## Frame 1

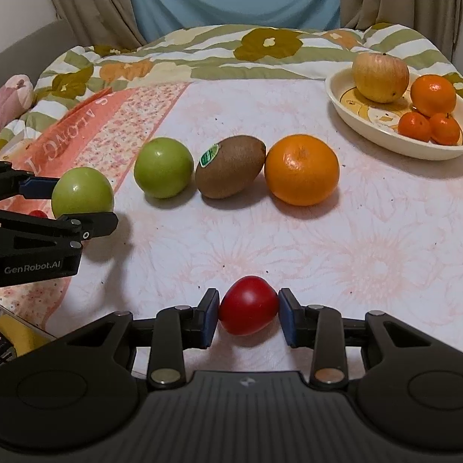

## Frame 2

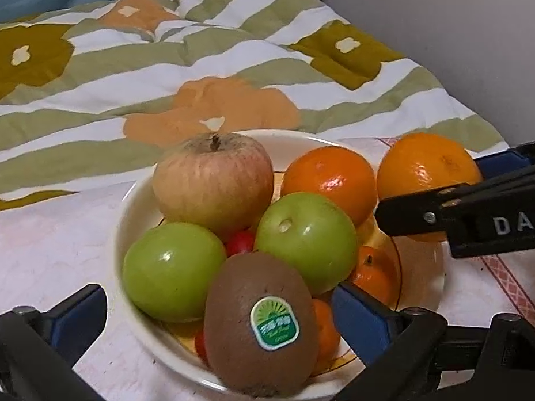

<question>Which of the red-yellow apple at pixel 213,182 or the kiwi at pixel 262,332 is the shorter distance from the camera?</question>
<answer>The kiwi is closer to the camera.</answer>
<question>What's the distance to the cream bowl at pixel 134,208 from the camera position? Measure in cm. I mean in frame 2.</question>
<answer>That's 26.9 centimeters.</answer>
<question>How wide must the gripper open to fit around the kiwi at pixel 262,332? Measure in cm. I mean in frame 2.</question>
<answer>Somewhere near 4.7 centimeters.</answer>
